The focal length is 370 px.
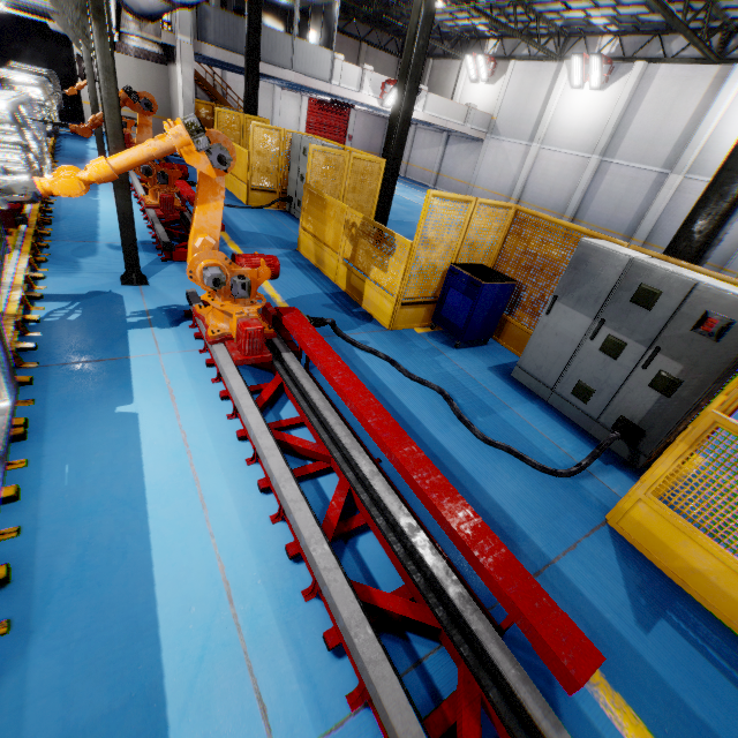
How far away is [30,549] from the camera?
96.9 inches

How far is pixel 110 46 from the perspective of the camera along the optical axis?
14.0ft

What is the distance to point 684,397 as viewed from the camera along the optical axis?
13.5ft

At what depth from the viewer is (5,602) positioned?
7.23ft

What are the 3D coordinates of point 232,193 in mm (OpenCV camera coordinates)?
(-4635, -5964, 12516)

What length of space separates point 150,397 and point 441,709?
361cm

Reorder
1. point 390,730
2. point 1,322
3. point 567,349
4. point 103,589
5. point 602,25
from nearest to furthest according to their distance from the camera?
1. point 390,730
2. point 103,589
3. point 1,322
4. point 567,349
5. point 602,25

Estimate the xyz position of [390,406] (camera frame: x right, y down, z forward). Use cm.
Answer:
(27, 47, 459)

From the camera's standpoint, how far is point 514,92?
22594 millimetres

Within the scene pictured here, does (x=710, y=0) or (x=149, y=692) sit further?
(x=710, y=0)

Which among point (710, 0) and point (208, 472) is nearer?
point (208, 472)

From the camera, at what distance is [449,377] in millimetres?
5473

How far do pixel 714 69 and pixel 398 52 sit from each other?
22980 millimetres

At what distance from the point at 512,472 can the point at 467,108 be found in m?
26.0

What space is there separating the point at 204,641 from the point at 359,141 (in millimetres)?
36911

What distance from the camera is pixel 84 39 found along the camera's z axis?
421 centimetres

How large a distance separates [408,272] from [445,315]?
43.1 inches

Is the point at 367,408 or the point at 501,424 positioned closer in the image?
the point at 367,408

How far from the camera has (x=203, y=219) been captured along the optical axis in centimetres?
392

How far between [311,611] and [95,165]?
3912 millimetres

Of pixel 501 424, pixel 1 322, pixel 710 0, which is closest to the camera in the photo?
pixel 1 322

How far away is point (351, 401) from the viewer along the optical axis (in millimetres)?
3537

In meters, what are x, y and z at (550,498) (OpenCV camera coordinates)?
(1.90, 1.36, 3.87)
